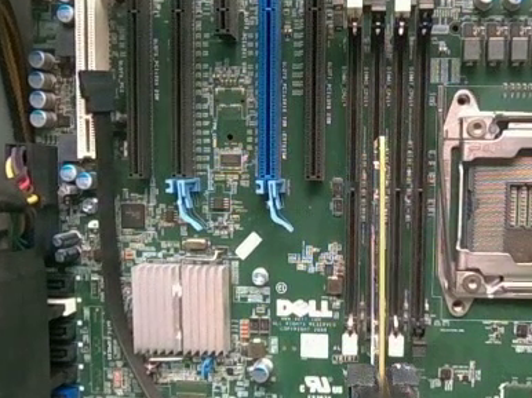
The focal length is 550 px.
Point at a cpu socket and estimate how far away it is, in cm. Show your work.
Pixel: (524, 176)
Edges: (522, 298), (526, 113)
Apparent size = sqrt((526 - 522)**2 + (298 - 113)**2) = 185 px
Actual size ~ 8.3 cm
Distance = focal length * actual size / apparent size = 550 * 8.3 / 185 = 24.7 cm
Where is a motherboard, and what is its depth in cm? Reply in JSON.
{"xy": [298, 205], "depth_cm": 25.4}
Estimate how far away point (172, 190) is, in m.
0.24
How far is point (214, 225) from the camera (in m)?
0.26
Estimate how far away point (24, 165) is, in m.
0.23
